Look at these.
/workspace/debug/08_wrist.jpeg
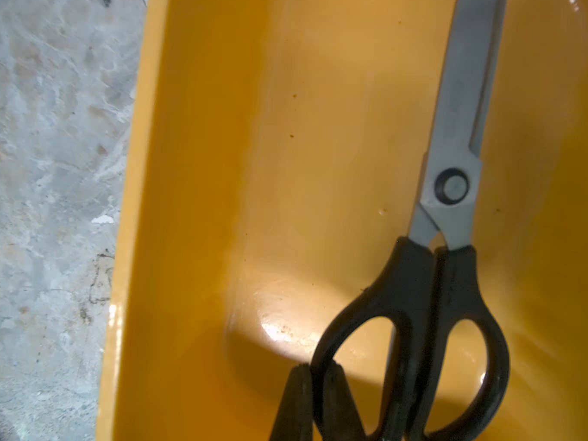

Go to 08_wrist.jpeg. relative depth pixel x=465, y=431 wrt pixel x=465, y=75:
1.0 inches
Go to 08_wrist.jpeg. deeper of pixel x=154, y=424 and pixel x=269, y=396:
Pixel x=269, y=396
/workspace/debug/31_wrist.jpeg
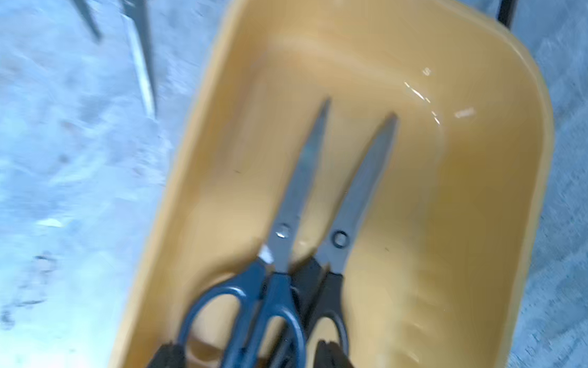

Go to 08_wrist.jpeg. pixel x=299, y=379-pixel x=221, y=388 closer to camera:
Pixel x=299, y=379
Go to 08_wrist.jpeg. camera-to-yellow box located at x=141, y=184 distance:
3.3 inches
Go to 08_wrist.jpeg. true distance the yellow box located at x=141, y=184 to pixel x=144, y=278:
1.1 inches
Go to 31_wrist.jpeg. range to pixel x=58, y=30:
7.0 inches
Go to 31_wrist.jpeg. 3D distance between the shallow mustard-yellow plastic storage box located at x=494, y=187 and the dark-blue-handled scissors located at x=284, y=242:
4.3 inches
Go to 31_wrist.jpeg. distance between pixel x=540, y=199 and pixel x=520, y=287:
1.5 inches
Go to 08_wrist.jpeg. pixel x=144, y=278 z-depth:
3.7 inches
